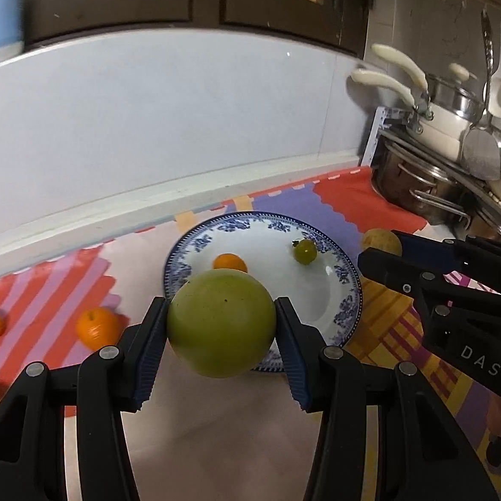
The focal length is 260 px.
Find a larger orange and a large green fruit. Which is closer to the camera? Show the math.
Larger orange: pixel (99, 326), depth ≈ 19.6 cm
Large green fruit: pixel (222, 316), depth ≈ 9.0 cm
Comparison: 9.0 < 19.6
Answer: large green fruit
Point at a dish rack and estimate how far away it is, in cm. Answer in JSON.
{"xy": [388, 122], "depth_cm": 40.4}
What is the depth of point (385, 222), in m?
0.379
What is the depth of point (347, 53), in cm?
38.4
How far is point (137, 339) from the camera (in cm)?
8.0
